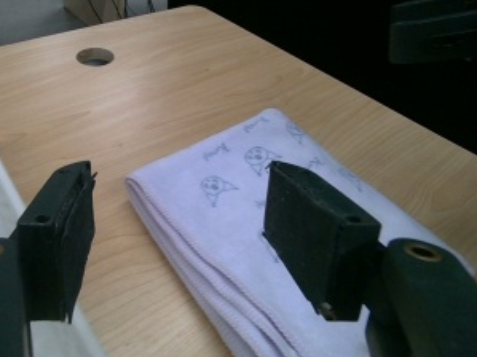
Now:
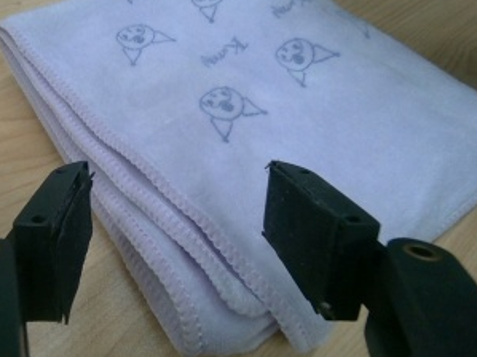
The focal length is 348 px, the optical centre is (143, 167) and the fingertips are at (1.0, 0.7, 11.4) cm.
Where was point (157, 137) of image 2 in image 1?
[237, 259]
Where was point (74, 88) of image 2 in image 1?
[182, 223]
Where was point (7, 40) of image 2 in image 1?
[135, 187]
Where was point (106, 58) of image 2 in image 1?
[197, 201]
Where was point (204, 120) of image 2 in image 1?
[263, 247]
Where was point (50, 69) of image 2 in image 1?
[166, 209]
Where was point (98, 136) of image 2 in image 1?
[201, 256]
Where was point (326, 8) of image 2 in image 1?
[332, 169]
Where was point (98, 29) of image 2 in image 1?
[189, 179]
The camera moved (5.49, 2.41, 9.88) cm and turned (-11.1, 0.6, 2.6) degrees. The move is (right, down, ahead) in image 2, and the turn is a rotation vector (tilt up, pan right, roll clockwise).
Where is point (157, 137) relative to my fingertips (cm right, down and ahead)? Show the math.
In image 1: (237, 259)
Lens distortion: small
Corrected for the turn = (237, 259) rotated by (11.1, -0.6, -2.6) degrees = (233, 185)
Shift in x = 233 - 157 = 76 px
Pixels from centre = 233 - 143 = 90 px
Depth = (focal length × move right - pixels from centre × move ahead) / shift = (348 × 5.49 - 90 × 9.88) / 76 = (1910.52 - 889.2) / 76 = 1021.32 / 76 = 13.4 cm
Right of the camera = (x - centre x) × depth / focal length = (157 - 143) × 13.4 / 348 = 0.5 cm
Down from the camera = (y - centre y) × depth / focal length = (137 - 167) × 13.4 / 348 = -1.2 cm
Offset = (right, down, depth) - fingertips = (0.5, -1.2, 13.4) - (1.0, 0.7, 11.4) = (-0.5, -1.9, 2.0) cm
Between the fingers? no
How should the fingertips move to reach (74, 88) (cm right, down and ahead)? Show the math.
In image 1: (182, 223)
Lens distortion: small
Corrected for the turn = (182, 223) rotated by (11.1, -0.6, -2.6) degrees = (179, 153)
Shift in x = 179 - 74 = 105 px
Pixels from centre = 179 - 143 = 36 px
Depth = (focal length × move right - pixels from centre × move ahead) / shift = (348 × 5.49 - 36 × 9.88) / 105 = (1910.52 - 355.68) / 105 = 1554.84 / 105 = 14.8 cm
Right of the camera = (x - centre x) × depth / focal length = (74 - 143) × 14.8 / 348 = -2.9 cm
Down from the camera = (y - centre y) × depth / focal length = (88 - 167) × 14.8 / 348 = -3.4 cm
Offset = (right, down, depth) - fingertips = (-2.9, -3.4, 14.8) - (1.0, 0.7, 11.4) = (-3.9, -4.1, 3.4) cm
Between the fingers? no
